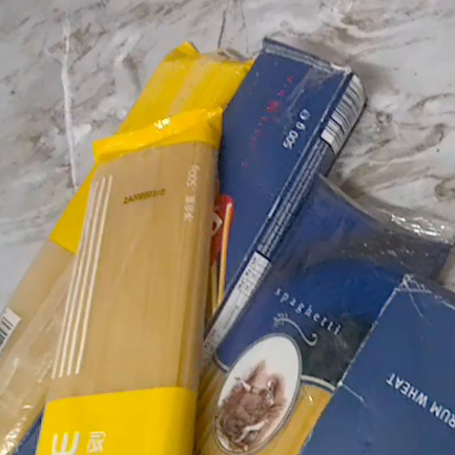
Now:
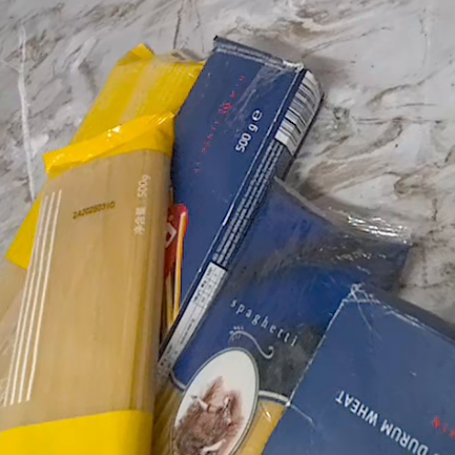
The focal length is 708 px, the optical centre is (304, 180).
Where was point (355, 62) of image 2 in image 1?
[399, 69]
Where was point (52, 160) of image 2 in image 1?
[101, 147]
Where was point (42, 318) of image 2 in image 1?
[92, 297]
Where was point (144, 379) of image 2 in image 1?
[190, 359]
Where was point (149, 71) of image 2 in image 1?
[197, 68]
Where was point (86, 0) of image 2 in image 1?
out of view
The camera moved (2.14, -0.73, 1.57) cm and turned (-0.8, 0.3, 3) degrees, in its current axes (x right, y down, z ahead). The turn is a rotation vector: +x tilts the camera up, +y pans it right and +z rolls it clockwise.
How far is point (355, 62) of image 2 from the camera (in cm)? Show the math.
Match in image 1: (399, 69)
Lens distortion: small, but non-square pixels can throw off triangulation
Estimated depth ≈ 40.3 cm
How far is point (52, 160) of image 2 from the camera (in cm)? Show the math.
Match in image 1: (101, 147)
Lens distortion: small
Without the rotation = (101, 147) rotated by (0.8, -0.3, -3) degrees = (95, 148)
Shift in x = 95 - 52 = 43 px
Pixels from centre = 95 - 304 = -209 px
Depth = (focal length · move right - pixels from centre · move ahead) / shift = (708 · 2.14 - (-209) · 1.57) / 43 = (1515.12 - (-328.13)) / 43 = 1843.25 / 43 = 42.9 cm
